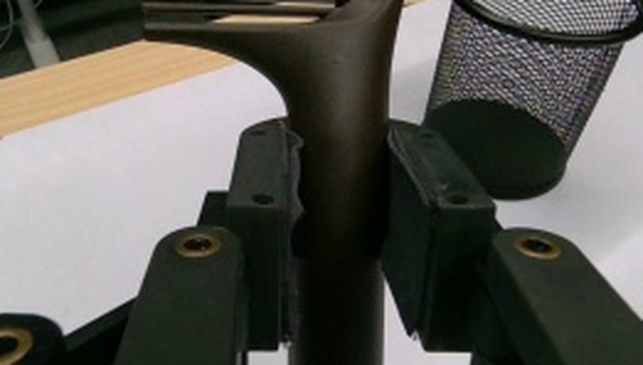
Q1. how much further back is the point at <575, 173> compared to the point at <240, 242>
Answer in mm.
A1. 234 mm, approximately.

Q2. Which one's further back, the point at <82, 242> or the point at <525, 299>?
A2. I think the point at <82, 242>.

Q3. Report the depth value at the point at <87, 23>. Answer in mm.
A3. 1670 mm, roughly.

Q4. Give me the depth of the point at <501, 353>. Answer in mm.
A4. It's 74 mm away.

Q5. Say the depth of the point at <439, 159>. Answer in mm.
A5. It's 93 mm away.

